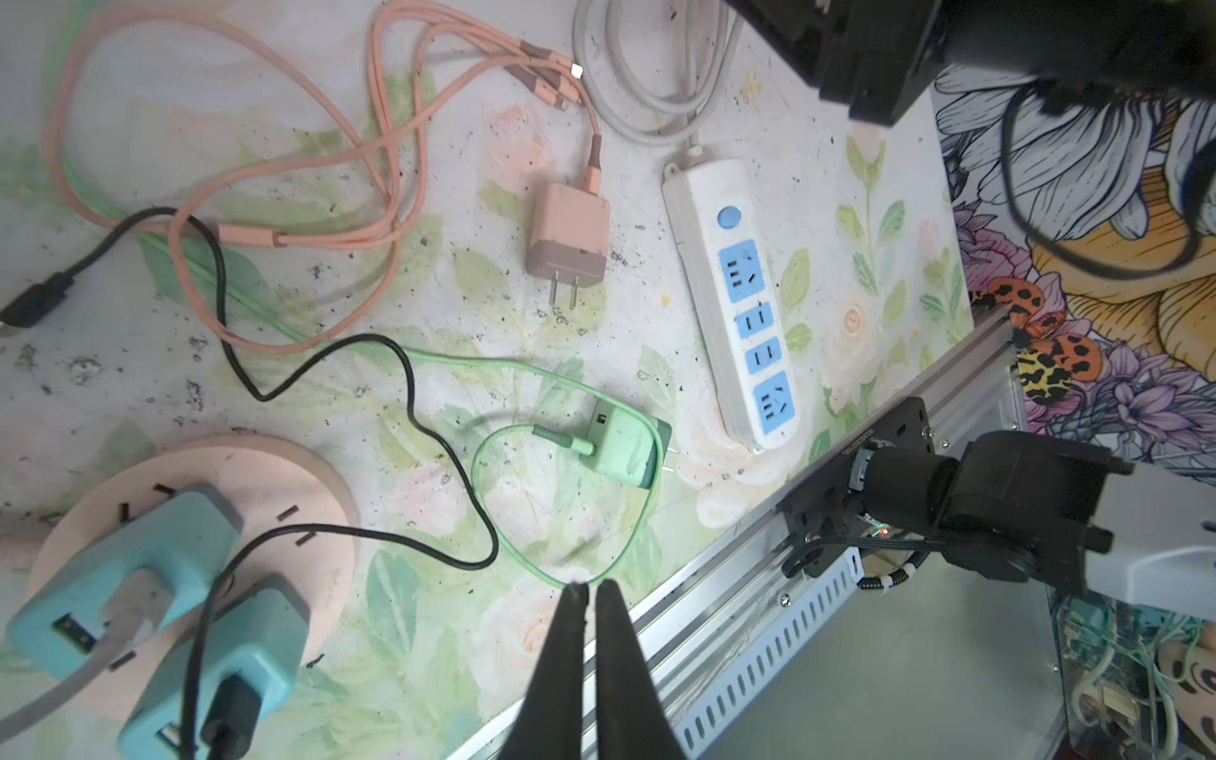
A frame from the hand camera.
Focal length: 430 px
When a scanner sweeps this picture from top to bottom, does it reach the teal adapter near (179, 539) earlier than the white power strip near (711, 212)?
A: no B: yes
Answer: A
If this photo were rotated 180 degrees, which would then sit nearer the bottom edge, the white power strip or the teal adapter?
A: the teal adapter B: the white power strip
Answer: B
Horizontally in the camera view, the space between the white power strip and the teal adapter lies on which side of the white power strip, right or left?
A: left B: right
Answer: A
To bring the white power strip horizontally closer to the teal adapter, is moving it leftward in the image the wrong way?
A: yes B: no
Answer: B
